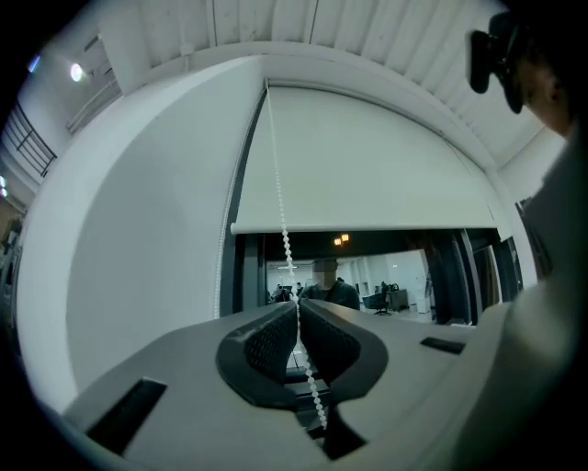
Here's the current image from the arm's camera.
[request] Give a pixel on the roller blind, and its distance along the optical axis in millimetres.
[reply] (386, 166), 358 millimetres
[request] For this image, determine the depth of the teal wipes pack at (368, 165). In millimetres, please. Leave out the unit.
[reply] not in the image
